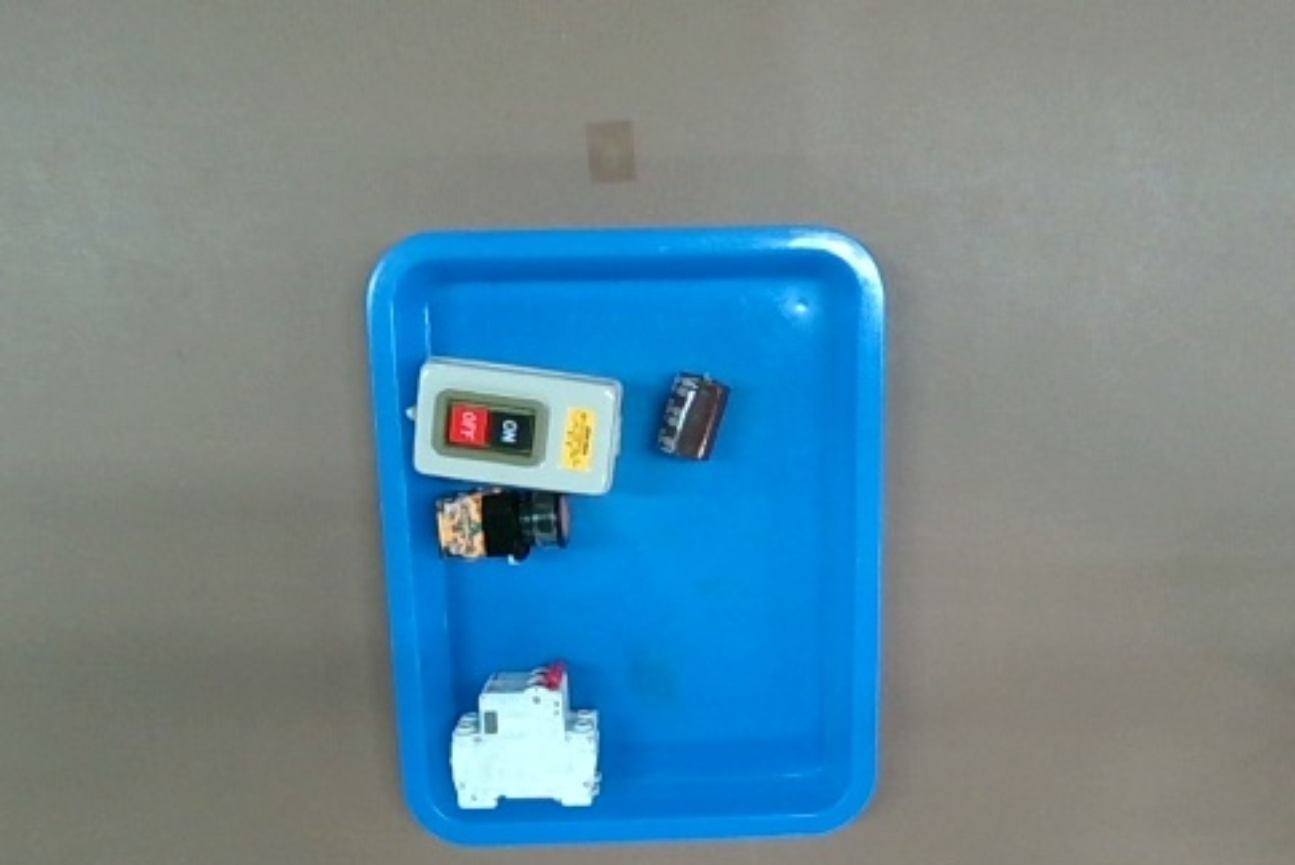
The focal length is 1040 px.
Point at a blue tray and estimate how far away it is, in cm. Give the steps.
Position in the image: (713, 601)
Edges: (625, 232), (638, 840)
Size in the image = √((638 − 625)² + (840 − 232)²) = 608 px
Physical size ≈ 32.8 cm
Depth = focal length × physical size ÷ size in the image = 1040 × 32.8 ÷ 608 = 56.1 cm
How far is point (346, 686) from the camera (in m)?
0.59
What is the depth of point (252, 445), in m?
0.56
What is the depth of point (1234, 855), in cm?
63.4
